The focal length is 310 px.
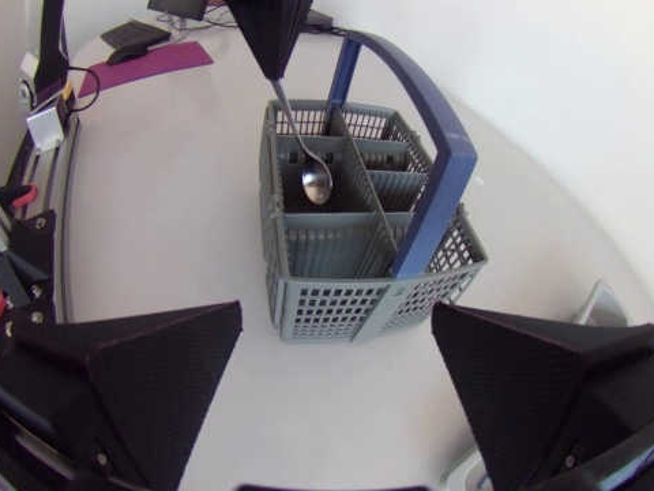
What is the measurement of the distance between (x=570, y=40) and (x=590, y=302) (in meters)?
0.567

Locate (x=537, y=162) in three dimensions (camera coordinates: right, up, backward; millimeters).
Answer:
(509, 195, -606)

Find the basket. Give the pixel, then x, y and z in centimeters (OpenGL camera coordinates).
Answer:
[356,292], at (1.9, -3.1, -20.2)

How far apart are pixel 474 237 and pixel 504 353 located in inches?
6.90

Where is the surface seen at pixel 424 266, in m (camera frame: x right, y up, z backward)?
(0.062, -0.014, -0.190)

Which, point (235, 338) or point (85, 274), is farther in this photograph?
point (85, 274)

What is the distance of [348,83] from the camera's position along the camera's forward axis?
0.293 m

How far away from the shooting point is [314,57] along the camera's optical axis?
0.733m

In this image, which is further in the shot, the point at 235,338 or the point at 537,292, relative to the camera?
the point at 537,292

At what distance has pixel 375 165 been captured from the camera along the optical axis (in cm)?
31.0

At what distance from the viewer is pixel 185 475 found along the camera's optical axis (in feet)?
0.585

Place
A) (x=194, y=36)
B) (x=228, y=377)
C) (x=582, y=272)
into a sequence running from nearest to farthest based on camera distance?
(x=228, y=377), (x=582, y=272), (x=194, y=36)

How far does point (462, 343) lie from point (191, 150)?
0.440 metres

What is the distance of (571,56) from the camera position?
16.48 inches

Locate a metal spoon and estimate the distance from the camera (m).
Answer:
[314, 183], 0.302 m

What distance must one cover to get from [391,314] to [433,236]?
0.092 m

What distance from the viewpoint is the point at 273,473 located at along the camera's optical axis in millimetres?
195

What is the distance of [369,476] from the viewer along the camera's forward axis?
203mm

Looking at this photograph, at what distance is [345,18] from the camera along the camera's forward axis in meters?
0.956
